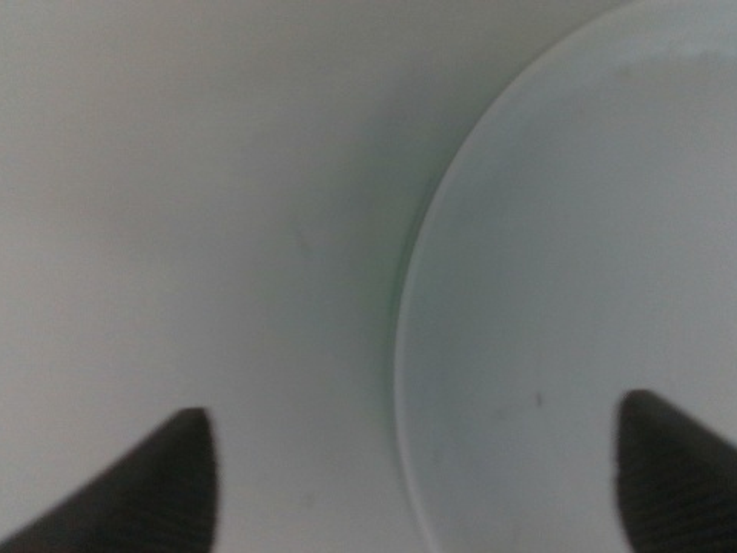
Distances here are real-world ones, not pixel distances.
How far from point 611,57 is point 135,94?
0.405 feet

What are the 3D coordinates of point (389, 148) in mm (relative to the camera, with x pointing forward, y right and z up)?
(181, 5, 33)

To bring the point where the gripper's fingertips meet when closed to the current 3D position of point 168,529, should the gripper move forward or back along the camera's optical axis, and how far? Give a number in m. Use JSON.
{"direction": "back", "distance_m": 0.020}

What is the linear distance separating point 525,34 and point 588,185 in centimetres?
4.4

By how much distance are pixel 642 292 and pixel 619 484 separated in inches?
3.46

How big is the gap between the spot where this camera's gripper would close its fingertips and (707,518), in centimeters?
4.6

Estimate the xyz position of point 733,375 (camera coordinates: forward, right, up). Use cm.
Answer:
(19.6, 10.5, -2.9)

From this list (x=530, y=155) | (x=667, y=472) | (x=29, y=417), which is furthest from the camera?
(x=530, y=155)

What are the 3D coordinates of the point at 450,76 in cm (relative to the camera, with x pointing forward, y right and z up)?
(18.4, 2.2, 5.3)

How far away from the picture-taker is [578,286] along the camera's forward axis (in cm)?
18.7

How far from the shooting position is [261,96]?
0.175 metres

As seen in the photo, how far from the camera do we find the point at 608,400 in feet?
0.618

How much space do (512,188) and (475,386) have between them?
54 millimetres

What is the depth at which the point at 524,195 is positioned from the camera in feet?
0.610

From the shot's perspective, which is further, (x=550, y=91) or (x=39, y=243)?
(x=550, y=91)

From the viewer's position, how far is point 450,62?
184mm

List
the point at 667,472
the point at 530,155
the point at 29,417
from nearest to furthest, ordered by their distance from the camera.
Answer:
the point at 667,472 < the point at 29,417 < the point at 530,155

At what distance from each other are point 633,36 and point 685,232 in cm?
5.6

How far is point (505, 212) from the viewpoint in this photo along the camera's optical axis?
0.185 m

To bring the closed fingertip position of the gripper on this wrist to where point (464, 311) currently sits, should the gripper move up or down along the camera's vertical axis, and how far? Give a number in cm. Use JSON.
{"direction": "up", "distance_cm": 2.0}

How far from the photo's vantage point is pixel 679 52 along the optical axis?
0.619 feet

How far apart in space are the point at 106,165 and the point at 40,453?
68 mm

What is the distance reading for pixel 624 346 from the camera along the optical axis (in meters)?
0.189

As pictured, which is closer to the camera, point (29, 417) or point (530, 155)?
point (29, 417)

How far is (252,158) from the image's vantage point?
0.573 feet

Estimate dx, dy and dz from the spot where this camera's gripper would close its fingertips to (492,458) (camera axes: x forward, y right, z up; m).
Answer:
(0.064, 0.022, -0.019)

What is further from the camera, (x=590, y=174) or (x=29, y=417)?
(x=590, y=174)
